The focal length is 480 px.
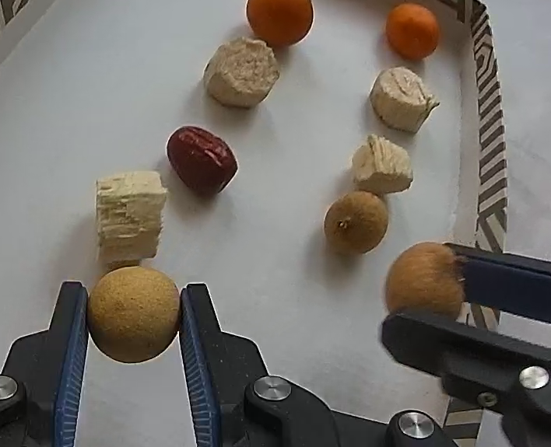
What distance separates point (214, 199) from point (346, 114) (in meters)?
0.082

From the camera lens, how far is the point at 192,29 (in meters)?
0.214

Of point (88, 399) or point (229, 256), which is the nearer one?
point (88, 399)

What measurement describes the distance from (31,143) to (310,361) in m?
0.135

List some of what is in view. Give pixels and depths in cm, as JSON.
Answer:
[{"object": "pale longan", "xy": [132, 315], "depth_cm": 10.6}]

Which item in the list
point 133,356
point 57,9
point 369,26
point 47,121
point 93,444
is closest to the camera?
point 133,356

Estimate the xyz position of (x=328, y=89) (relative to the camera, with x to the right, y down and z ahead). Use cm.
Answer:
(2.8, -6.3, 22.6)

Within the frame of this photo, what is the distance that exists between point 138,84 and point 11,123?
0.057 meters

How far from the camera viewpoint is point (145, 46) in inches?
7.93

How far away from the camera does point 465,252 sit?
0.148 metres

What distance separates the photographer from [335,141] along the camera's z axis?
21.4 cm

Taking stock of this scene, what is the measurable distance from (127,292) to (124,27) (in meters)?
0.147

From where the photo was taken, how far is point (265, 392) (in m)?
0.083

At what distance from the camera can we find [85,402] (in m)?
0.140

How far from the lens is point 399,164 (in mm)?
190

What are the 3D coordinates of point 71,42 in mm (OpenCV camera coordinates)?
(-88, -82, 190)

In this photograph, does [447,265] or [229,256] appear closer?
[447,265]

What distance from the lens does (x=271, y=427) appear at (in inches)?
3.10
